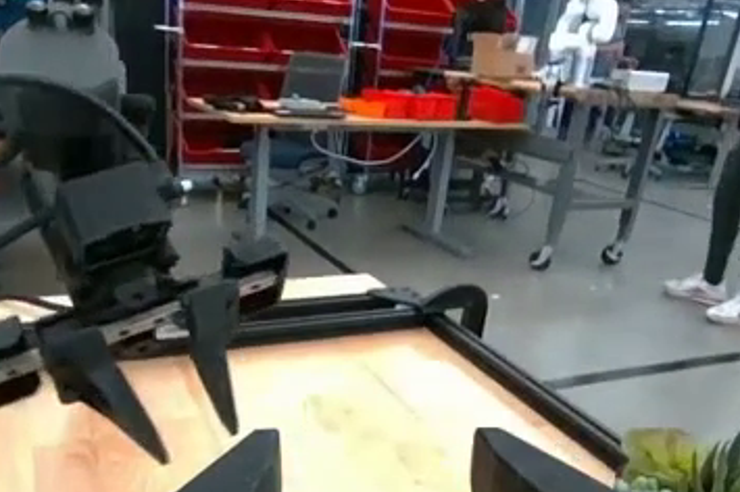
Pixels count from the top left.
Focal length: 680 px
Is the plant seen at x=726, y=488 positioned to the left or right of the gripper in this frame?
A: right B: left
A
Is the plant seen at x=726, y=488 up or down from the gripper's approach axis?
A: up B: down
B
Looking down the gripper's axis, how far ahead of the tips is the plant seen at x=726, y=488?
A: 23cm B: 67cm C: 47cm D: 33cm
A
